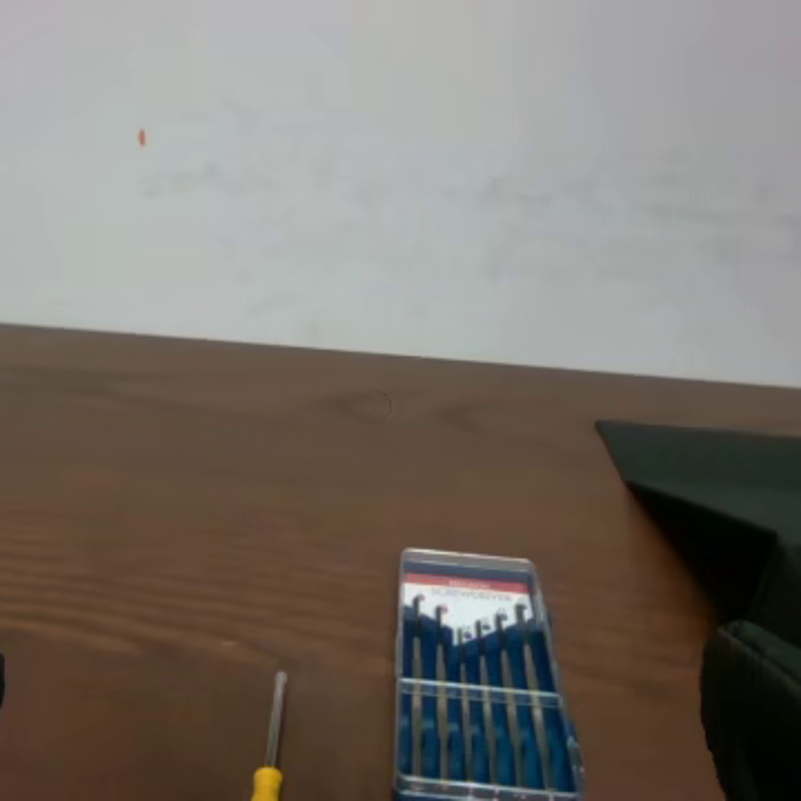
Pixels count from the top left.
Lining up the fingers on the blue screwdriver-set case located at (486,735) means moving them five centimetres right and seventeen centimetres down.
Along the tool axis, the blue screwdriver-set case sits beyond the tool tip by twelve centimetres.
